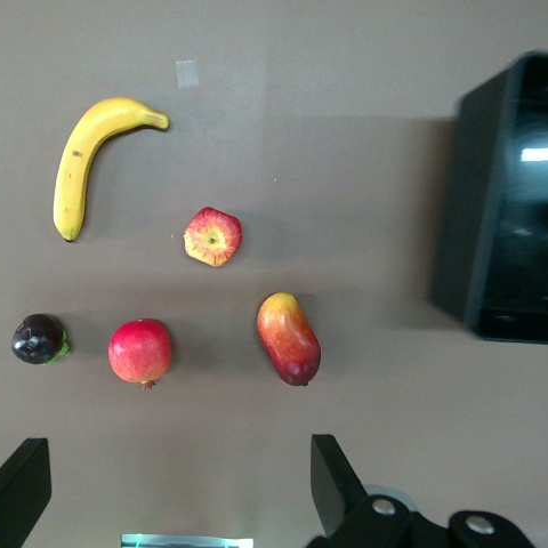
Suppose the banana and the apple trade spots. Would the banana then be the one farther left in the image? No.
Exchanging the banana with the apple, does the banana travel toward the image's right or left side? Right.
